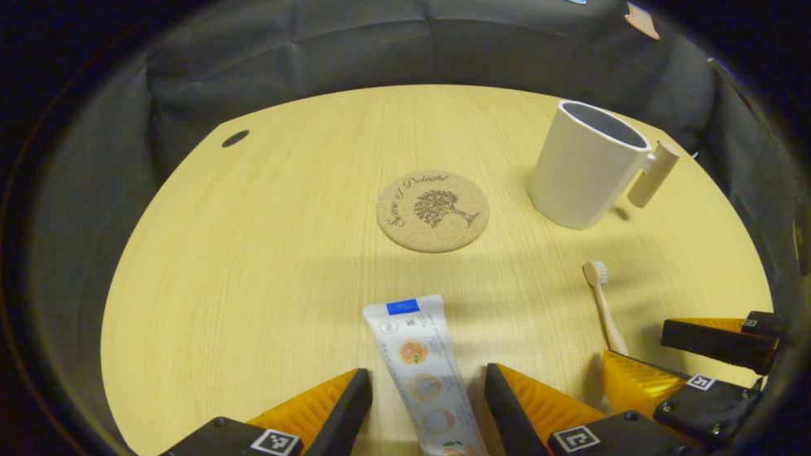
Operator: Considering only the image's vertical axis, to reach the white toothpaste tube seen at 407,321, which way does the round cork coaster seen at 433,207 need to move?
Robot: down
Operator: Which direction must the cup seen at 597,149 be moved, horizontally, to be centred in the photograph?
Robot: left
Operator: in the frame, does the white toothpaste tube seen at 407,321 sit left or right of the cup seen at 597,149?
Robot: left
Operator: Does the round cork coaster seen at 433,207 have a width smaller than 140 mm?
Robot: yes
